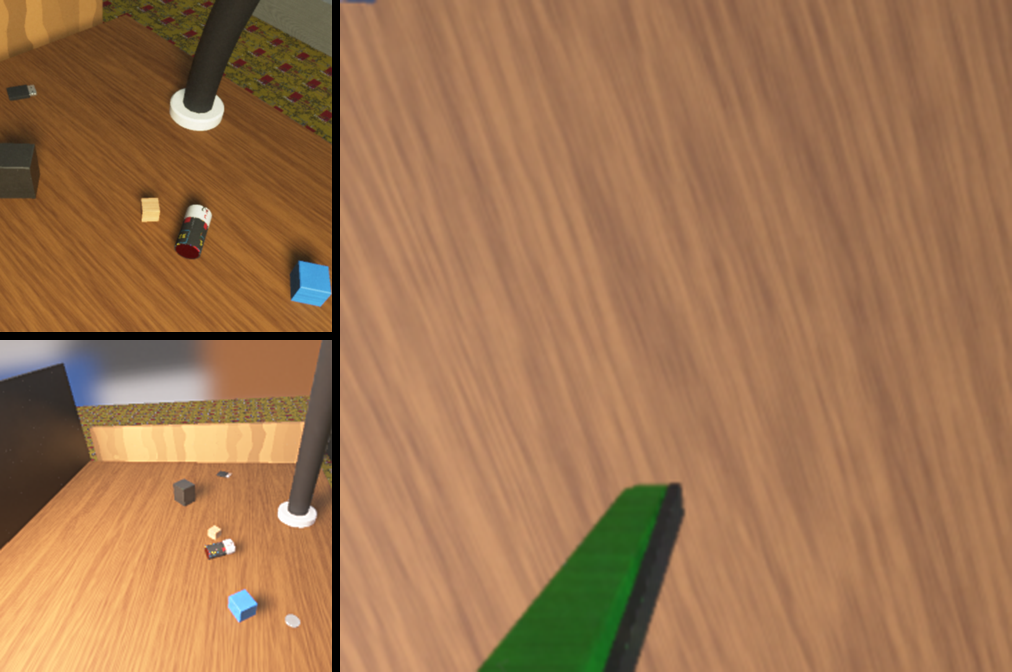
Question: Is the surface at (914, 390) less than 30 inches from the camera?
Answer: Yep

Question: what is distance between the surface at (660, 323) and the surface at (527, 201)
Answer in inches. No need to be exact. Say it as you would aloud.
Answer: Three inches

Question: What depth does the camera see the surface at (553, 224) at? Answer in inches. No need to be exact. Say it as you would aloud.
Answer: Fifteen inches

Question: What depth would a depth sensor at the camera report for the surface at (660, 323)? Answer in inches. No need to be exact. Say it as you would aloud.
Answer: Fifteen inches

Question: Between the surface at (553, 224) and the surface at (914, 390), what's the distance? Answer in inches. No need to be exact. Say it as you would aloud.
Answer: Six inches

Question: 30 inches: is the surface at (527, 201) farther than that from the camera?
Answer: Nope

